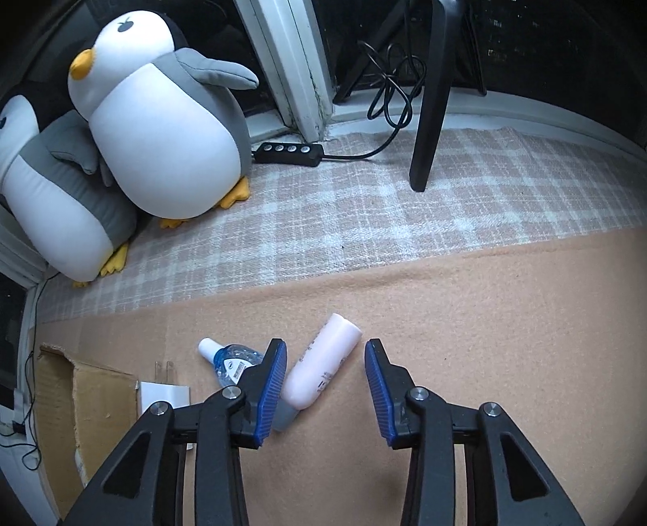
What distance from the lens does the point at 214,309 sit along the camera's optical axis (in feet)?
0.545

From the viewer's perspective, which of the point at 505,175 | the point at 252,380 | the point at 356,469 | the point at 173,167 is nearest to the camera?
the point at 252,380

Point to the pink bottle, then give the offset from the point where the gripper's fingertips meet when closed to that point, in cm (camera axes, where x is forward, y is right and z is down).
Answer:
(324,364), offset (-0.7, -0.2, 0.6)

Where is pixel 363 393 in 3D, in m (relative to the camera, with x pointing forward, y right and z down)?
(0.128, 0.021, 0.063)

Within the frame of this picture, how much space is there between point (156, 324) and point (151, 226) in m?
0.126

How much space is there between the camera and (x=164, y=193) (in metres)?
0.158

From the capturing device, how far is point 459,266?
0.145 m

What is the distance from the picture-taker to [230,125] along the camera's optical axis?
15.5 centimetres

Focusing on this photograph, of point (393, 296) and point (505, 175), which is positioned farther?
point (505, 175)

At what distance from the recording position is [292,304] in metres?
0.156

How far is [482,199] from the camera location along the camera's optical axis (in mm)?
162

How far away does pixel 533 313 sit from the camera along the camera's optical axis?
0.121 metres

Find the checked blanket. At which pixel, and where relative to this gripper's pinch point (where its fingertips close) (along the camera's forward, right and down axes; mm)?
(364,219), offset (44, 27, -81)

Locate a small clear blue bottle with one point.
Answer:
(233,360)

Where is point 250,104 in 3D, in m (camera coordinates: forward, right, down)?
(0.222, -0.084, -0.199)

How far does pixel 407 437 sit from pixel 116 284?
0.302 metres

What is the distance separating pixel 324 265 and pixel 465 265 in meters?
0.094

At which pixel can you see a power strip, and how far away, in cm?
[289,152], 20.7 cm

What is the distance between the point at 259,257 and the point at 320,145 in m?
0.117

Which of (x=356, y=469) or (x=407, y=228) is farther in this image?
(x=407, y=228)

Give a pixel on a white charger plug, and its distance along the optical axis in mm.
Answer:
[164, 389], 126 mm

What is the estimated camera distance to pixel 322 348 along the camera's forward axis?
0.125m

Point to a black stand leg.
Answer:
(429, 121)
